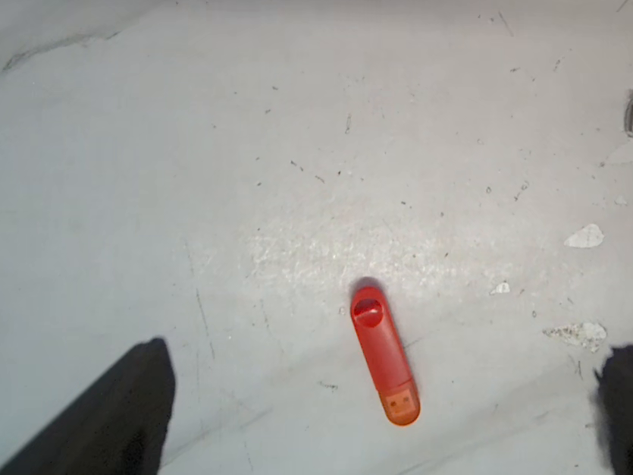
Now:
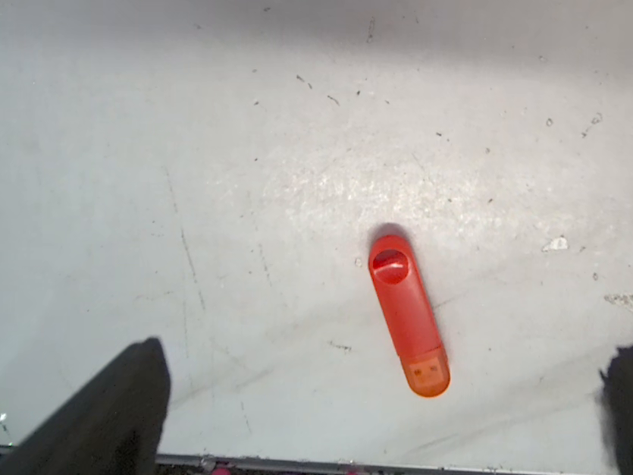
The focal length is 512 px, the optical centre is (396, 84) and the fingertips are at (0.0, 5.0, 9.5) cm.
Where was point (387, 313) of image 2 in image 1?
[367, 353]
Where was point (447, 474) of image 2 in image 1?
out of view
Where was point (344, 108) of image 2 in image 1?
[328, 185]
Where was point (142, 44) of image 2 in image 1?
[170, 141]
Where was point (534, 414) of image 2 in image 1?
[494, 438]
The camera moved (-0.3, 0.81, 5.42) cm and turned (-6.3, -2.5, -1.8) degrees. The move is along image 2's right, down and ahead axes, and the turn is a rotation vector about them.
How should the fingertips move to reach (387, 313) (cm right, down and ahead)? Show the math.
Same point in image 1: (367, 353)
Lens distortion: small, but non-square pixels can throw off triangulation
Depth ≈ 19.1 cm
Right of the camera ≈ -0.3 cm
Down from the camera ≈ 8.0 cm
From the fingertips = (right, down, depth) - fingertips = (-0.3, 8.0, 19.1) - (0.0, 5.0, 9.5) = (-0.3, 3.0, 9.6) cm
Between the fingers? no
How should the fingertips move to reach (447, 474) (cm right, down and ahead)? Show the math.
Same point in image 1: out of view, so can't triangulate
Depth ≈ 22.0 cm
Right of the camera ≈ 2.2 cm
Down from the camera ≈ 15.7 cm
From the fingertips = (right, down, depth) - fingertips = (2.2, 15.7, 22.0) - (0.0, 5.0, 9.5) = (2.2, 10.7, 12.5) cm
Between the fingers? no
